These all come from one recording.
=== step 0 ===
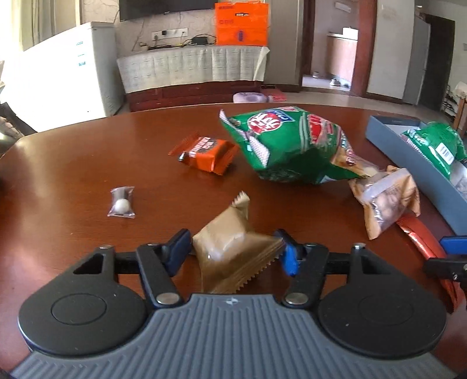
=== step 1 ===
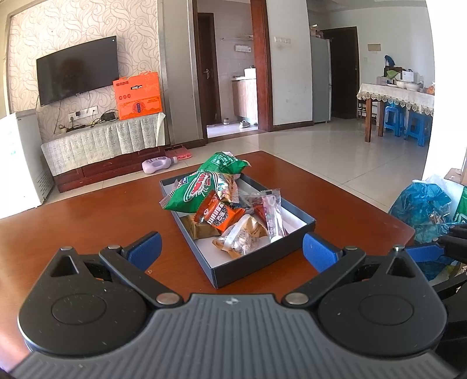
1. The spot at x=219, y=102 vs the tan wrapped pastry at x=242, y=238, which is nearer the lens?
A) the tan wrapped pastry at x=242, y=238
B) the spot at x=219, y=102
A) the tan wrapped pastry at x=242, y=238
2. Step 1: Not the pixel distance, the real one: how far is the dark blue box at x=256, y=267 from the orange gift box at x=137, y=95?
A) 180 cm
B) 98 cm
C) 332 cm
A) 180 cm
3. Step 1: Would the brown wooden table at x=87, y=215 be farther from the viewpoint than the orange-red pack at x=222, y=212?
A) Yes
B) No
A) Yes
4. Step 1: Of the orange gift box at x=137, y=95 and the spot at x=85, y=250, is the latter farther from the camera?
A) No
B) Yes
A) No
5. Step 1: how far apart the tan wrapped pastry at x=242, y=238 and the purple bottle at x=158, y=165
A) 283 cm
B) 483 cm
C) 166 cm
C) 166 cm
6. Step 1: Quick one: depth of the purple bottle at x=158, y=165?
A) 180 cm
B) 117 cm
A) 180 cm
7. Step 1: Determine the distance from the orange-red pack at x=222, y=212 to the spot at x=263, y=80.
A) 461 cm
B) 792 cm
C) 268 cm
C) 268 cm
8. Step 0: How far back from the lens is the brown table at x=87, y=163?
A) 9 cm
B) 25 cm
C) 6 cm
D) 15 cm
B) 25 cm
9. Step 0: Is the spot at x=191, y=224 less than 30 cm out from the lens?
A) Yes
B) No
A) Yes
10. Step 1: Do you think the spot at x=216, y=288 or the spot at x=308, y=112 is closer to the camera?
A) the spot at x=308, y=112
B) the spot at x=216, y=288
B) the spot at x=216, y=288
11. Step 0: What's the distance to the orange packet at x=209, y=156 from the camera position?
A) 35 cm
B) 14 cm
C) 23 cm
C) 23 cm
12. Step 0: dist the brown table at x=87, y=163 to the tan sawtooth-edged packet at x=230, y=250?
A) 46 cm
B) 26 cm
B) 26 cm
